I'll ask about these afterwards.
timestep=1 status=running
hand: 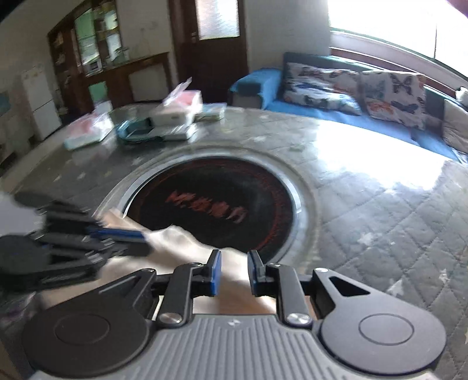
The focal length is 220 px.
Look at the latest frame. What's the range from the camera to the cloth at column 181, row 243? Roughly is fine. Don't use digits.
twenty-three centimetres
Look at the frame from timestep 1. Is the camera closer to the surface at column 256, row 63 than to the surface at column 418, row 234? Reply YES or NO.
NO
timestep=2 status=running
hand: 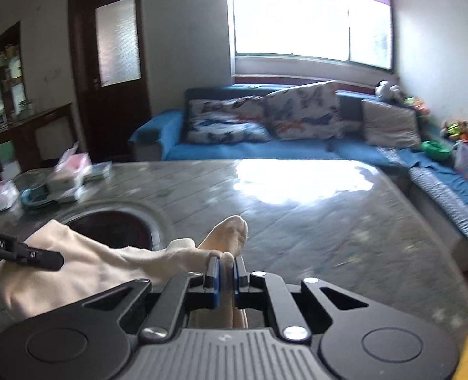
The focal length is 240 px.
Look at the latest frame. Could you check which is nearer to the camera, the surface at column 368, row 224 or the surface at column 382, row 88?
the surface at column 368, row 224
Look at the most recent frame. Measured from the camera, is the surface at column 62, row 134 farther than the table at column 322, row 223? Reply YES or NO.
YES
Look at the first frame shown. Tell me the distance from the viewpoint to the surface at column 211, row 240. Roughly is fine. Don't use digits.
twenty-five centimetres
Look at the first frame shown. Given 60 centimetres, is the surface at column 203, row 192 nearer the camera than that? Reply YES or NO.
YES
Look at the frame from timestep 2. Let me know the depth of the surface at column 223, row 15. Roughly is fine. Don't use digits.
one hundred seventy-three centimetres
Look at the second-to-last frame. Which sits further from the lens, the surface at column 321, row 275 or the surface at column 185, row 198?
the surface at column 185, row 198
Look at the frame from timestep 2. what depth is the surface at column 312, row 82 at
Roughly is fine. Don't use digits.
two hundred twenty-five centimetres
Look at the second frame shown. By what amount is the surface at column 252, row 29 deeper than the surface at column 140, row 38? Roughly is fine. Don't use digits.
fifty-three centimetres
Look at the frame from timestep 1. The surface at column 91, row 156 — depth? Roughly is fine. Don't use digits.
forty-three centimetres
